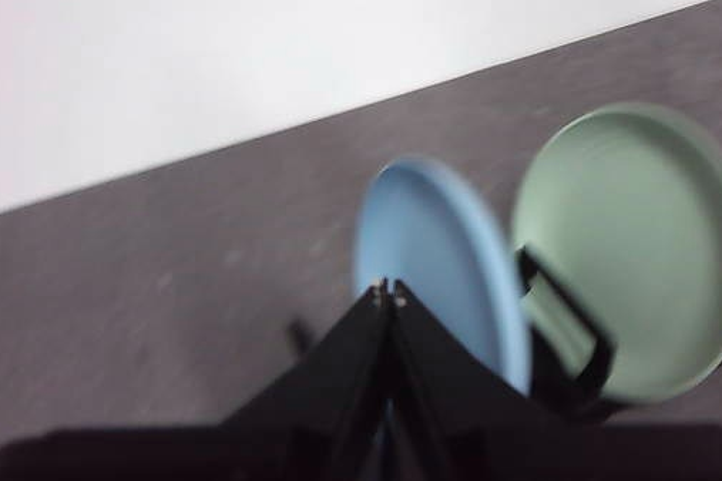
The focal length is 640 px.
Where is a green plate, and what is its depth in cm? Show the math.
Pixel: (635, 207)
Opposite edges: (574, 121), (718, 363)
Size in the image = sqrt((718 - 574)^2 + (363 - 121)^2) = 282 px
Real size ≈ 19.2 cm
Depth = focal length * real size / size in the image = 640 * 19.2 / 282 = 43.6 cm
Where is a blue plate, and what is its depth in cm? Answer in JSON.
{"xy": [429, 235], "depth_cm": 42.6}
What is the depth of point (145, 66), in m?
0.699
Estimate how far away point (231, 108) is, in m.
0.761
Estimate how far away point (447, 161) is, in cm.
70.6
